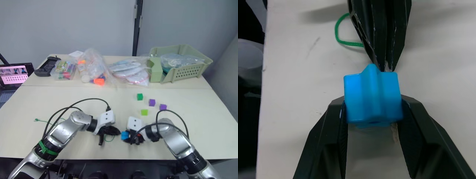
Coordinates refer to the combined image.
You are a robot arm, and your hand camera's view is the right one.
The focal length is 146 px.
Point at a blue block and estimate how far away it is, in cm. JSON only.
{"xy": [371, 98], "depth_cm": 7.0}
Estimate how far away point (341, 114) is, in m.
0.070
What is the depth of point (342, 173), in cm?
6.6
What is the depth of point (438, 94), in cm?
9.8
